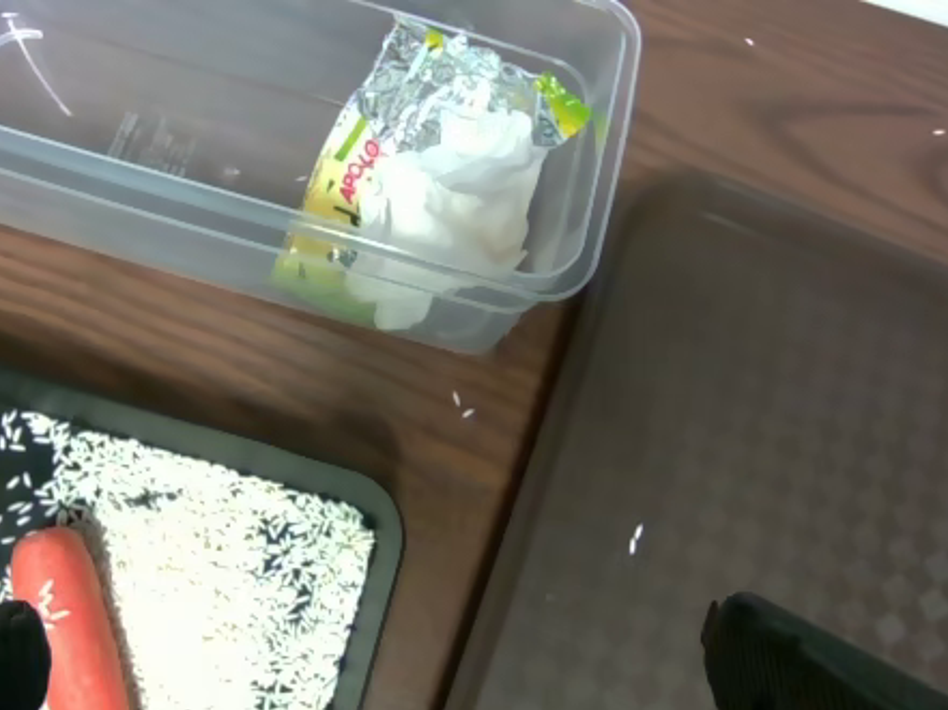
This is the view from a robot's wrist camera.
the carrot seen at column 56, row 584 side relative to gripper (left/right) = left
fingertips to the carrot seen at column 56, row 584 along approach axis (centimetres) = 12.7
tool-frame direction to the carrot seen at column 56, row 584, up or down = down
